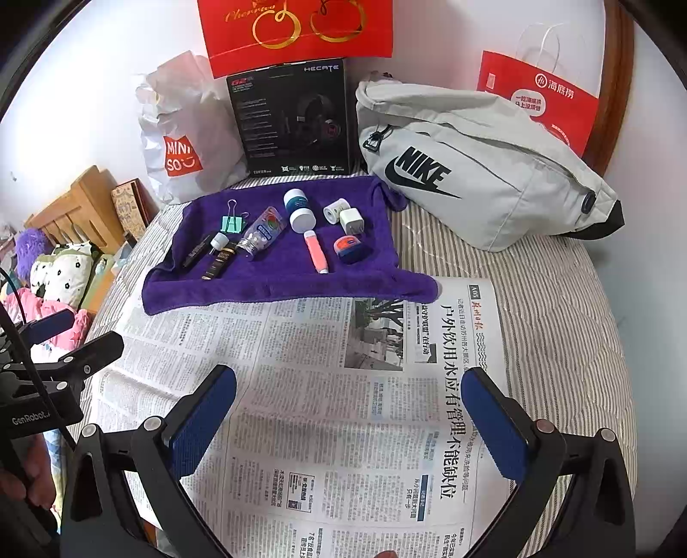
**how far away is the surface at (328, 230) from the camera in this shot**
The camera is 37.8 centimeters from the surface at (328, 230).

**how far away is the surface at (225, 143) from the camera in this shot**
The camera is 40.7 centimeters from the surface at (225, 143).

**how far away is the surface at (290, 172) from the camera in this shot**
The camera is 48.5 centimeters from the surface at (290, 172).

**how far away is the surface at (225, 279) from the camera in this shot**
The camera is 29.4 centimeters from the surface at (225, 279).

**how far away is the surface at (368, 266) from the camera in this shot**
The camera is 33.3 centimeters from the surface at (368, 266).

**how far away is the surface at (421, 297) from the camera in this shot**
The camera is 29.7 centimeters from the surface at (421, 297).

